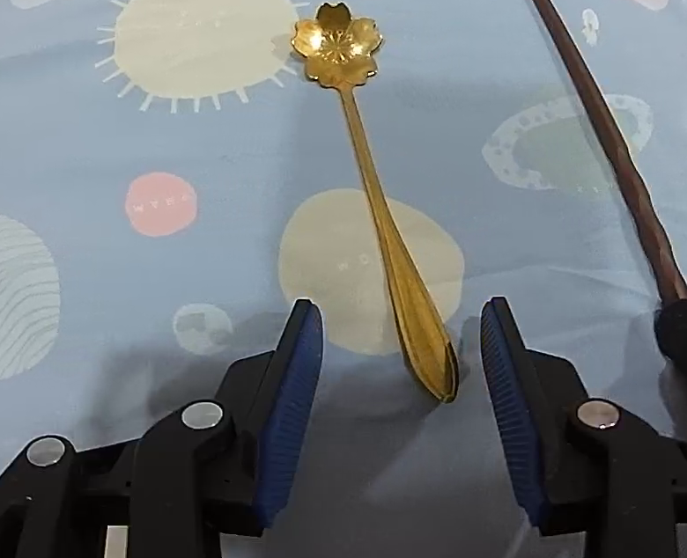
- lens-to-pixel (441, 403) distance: 13.1 cm
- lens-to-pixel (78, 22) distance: 15.2 cm
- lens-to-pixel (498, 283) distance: 14.3 cm
